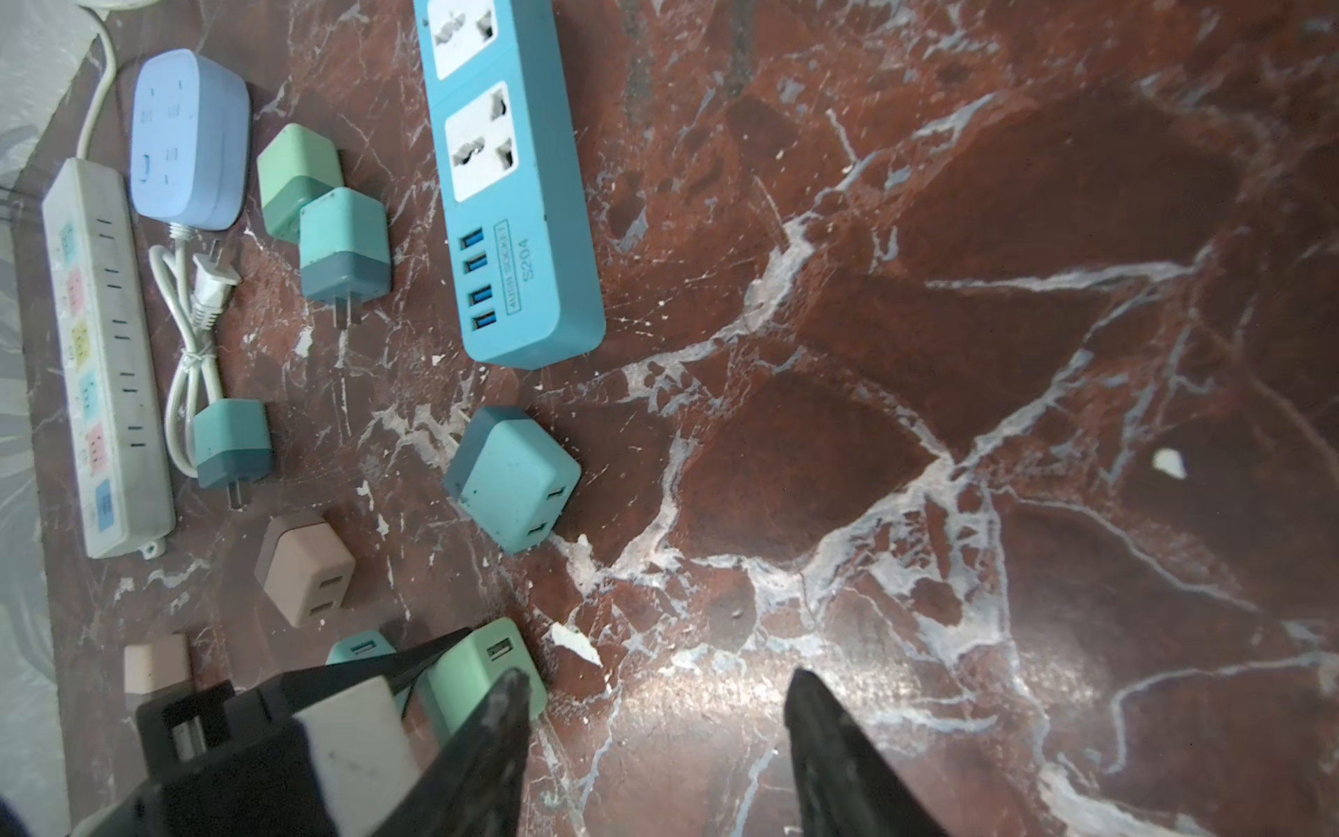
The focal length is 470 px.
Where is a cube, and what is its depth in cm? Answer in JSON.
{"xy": [513, 478], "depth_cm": 18.5}
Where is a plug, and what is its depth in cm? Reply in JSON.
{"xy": [234, 451], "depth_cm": 29.1}
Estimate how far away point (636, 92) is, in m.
0.189
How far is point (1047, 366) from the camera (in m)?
0.133
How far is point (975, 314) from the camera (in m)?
0.140
